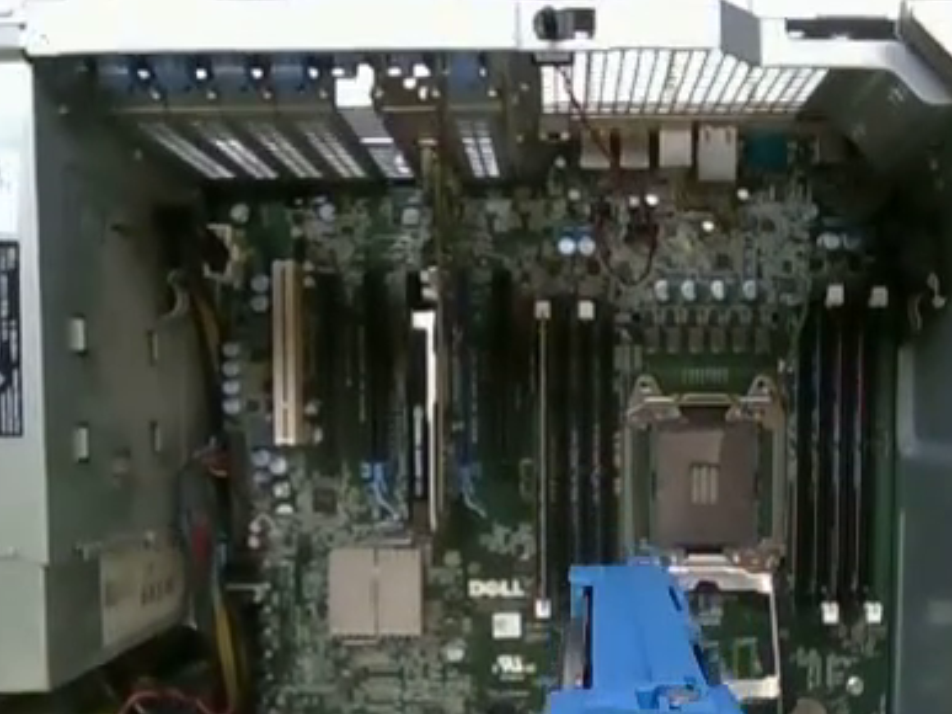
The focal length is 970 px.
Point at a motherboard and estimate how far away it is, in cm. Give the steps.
Location: (488, 387)
Opposite edges: (241, 485), (890, 456)
Apparent span = √((890 - 241)² + (485 - 456)²) = 650 px
Real span ≈ 31.2 cm
Depth = focal length × real span / apparent span = 970 × 31.2 / 650 = 46.6 cm
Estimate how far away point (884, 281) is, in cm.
45.2
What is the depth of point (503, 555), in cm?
46.5
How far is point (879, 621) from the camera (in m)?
0.468
